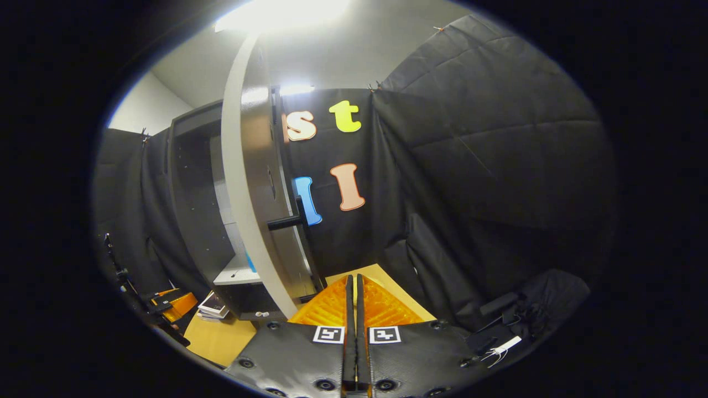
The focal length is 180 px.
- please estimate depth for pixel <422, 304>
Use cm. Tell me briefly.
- Roughly 101.4 cm.
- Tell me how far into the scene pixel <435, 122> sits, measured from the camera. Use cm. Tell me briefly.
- Around 63.7 cm.
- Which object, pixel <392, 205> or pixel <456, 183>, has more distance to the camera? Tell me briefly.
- pixel <392, 205>
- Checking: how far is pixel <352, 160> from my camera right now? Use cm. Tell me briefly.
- Roughly 102.7 cm from the viewpoint.
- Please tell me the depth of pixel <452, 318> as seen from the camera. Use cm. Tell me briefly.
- Depth: 77.0 cm.
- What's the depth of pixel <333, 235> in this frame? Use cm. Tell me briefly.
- Maybe 99.4 cm.
